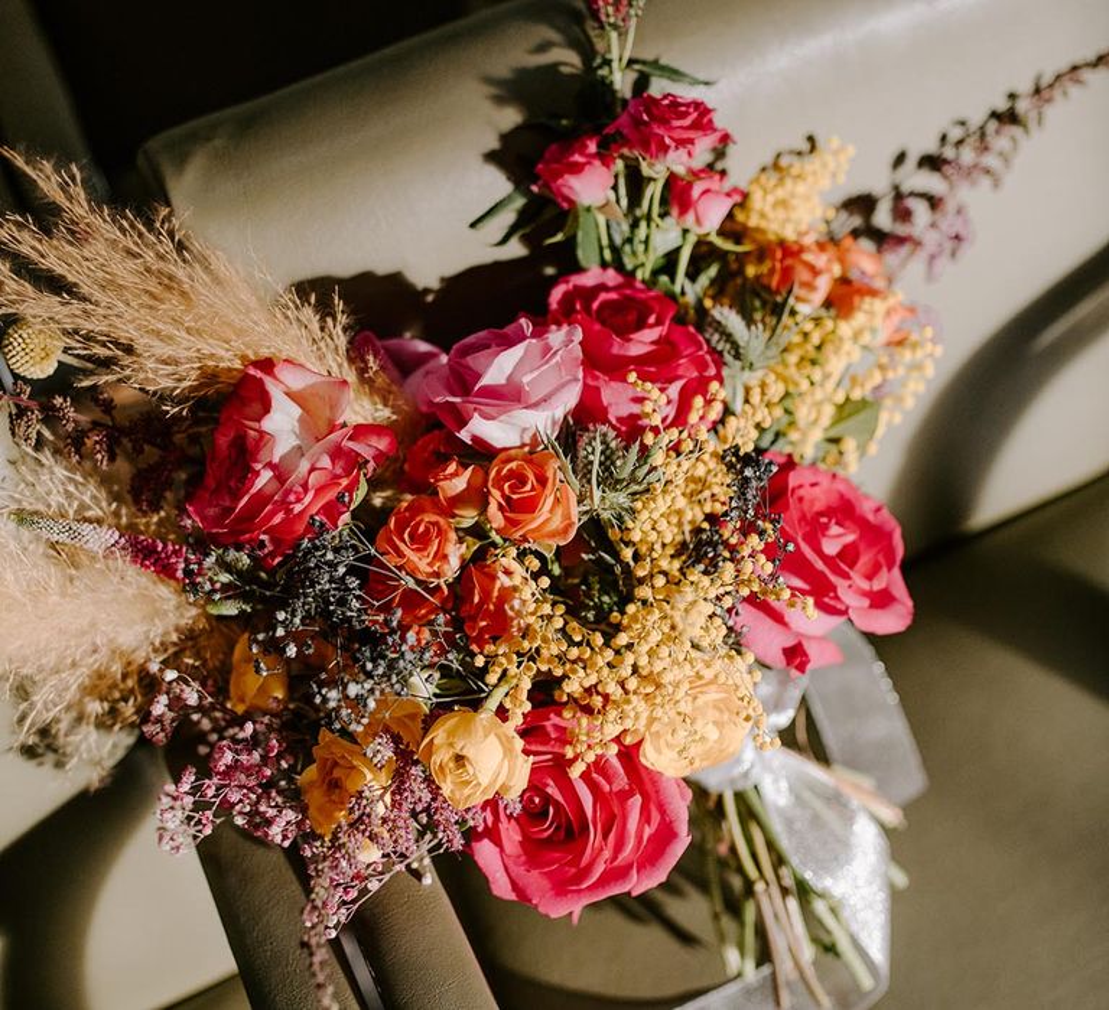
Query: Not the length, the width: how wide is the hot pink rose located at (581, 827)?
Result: Around 94 mm, I'd say.
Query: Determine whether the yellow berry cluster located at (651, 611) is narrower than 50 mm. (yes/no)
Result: no
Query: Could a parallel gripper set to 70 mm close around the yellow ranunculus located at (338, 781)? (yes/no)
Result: yes
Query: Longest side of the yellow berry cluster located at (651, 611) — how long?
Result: I'd put the yellow berry cluster located at (651, 611) at 149 mm.
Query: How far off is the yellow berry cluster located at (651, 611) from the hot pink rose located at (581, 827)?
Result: It's about 100 mm.
